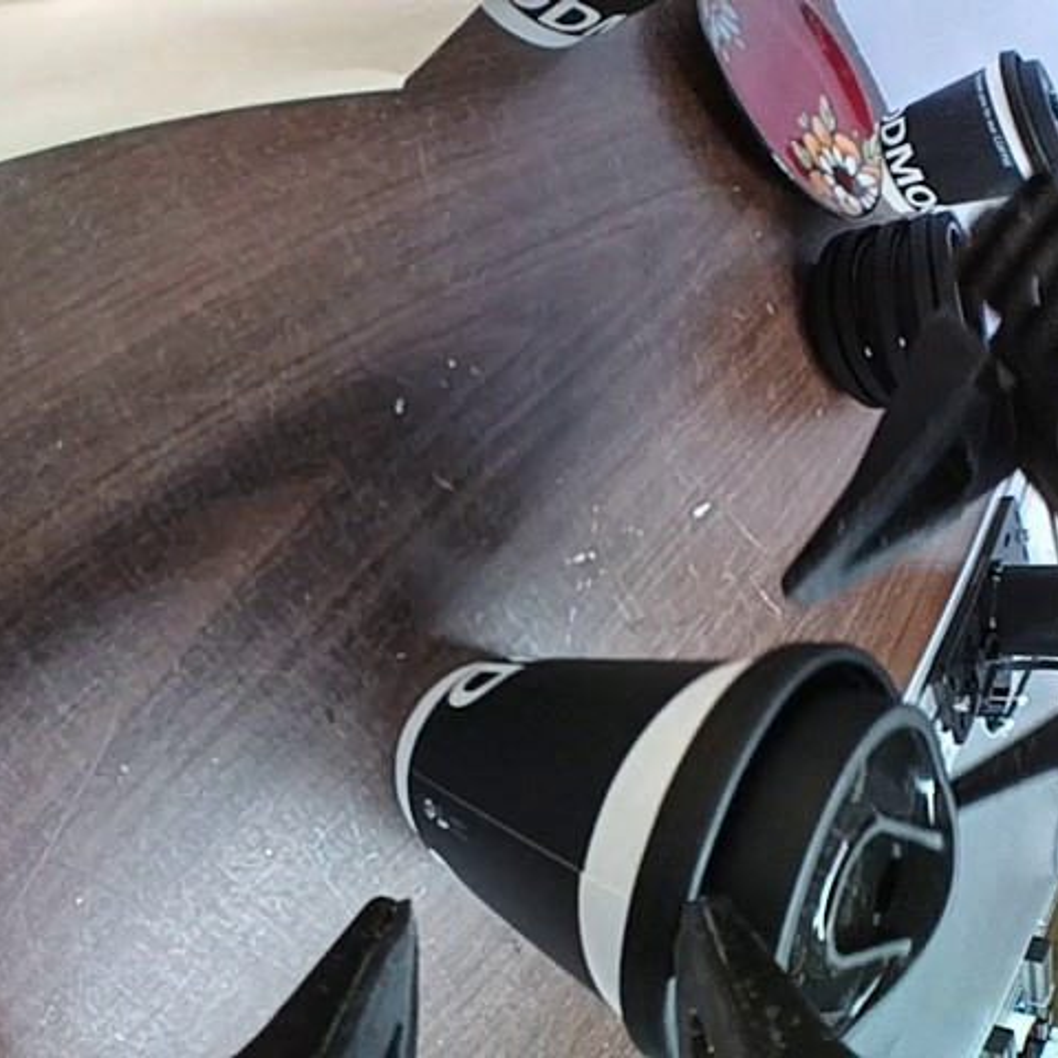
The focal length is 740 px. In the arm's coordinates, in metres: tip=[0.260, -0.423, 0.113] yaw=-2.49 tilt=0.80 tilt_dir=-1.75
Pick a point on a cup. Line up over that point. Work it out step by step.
Cup: at (596, 794)
Spot straight below the gripper: (300, 786)
Offset right in the image ≈ 0.023 m
Offset up in the image ≈ 0.014 m
Image right, in the arm's axes = (cos(yaw), sin(yaw)) = (cos(-2.49), sin(-2.49)) = (-0.795, -0.606)
Image up, in the arm's axes = (-sin(yaw), cos(yaw)) = (0.606, -0.795)
Move = offset right × image right + offset up × image up = 0.023 × (-0.795, -0.606) + 0.014 × (0.606, -0.795) = (-0.010, -0.025) m
Target = tip + move = (0.260, -0.423) + (-0.010, -0.025) = (0.250, -0.448) m
Length of the move = √((-0.010)² + (-0.025)²) = 0.027 m
Lined up to begin with (within 0.02 m)? 0.027 ≥ 0.02, so no
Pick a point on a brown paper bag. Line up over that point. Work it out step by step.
Brown paper bag: at (170, 60)
Spot straight below the gripper: (300, 786)
Offset right in the image ≈ -0.055 m
Offset up in the image ≈ 0.167 m
Image right, in the arm's axes = (cos(yaw), sin(yaw)) = (cos(-2.49), sin(-2.49)) = (-0.795, -0.606)
Image up, in the arm's axes = (-sin(yaw), cos(yaw)) = (0.606, -0.795)
Move = offset right × image right + offset up × image up = -0.055 × (-0.795, -0.606) + 0.167 × (0.606, -0.795) = (0.145, -0.099) m
Target = tip + move = (0.260, -0.423) + (0.145, -0.099) = (0.405, -0.522) m
Length of the move = √(0.145² + (-0.099)²) = 0.176 m
Lined up to begin with (within 0.02 m)? 0.176 ≥ 0.02, so no
